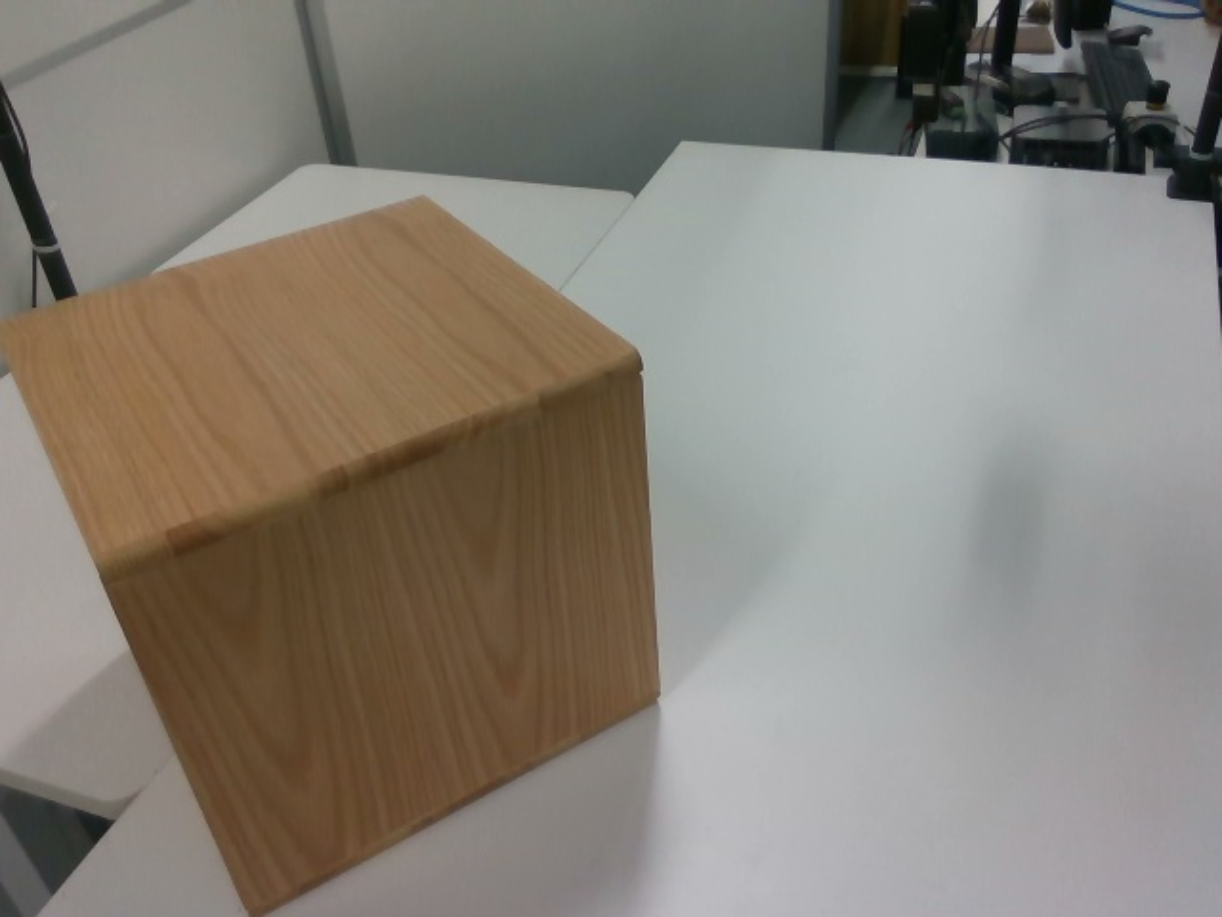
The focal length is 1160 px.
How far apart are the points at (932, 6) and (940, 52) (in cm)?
4.5
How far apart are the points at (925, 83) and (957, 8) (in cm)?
6.5
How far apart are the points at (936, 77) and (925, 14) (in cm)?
5.7
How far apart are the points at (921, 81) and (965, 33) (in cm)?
10.8
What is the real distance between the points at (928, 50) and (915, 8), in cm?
3.5
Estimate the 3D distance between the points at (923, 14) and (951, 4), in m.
0.05
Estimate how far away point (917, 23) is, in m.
0.95
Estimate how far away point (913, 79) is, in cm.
96.9
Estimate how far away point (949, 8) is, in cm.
97.1
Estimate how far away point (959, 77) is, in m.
1.07
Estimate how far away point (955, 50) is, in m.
1.05
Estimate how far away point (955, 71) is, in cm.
106.6
